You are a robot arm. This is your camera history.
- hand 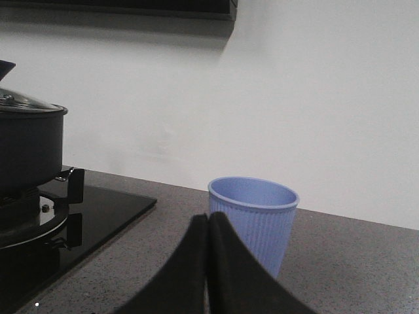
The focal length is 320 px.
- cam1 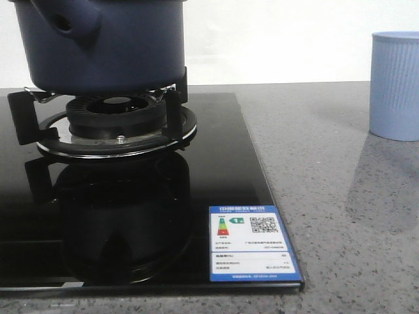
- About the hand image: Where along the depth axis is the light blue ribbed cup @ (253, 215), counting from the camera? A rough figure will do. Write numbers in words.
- Twenty-six centimetres
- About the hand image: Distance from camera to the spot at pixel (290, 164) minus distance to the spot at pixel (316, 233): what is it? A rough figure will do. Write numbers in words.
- Ten centimetres
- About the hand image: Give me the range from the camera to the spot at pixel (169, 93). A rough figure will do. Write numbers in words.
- Sixty-one centimetres
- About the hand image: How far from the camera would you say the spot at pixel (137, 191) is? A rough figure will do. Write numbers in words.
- Fifty-seven centimetres
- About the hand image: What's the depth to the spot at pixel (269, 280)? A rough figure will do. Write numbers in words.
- Seven centimetres
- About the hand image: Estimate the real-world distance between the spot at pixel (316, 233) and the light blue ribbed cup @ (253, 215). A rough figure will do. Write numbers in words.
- Twenty-six centimetres
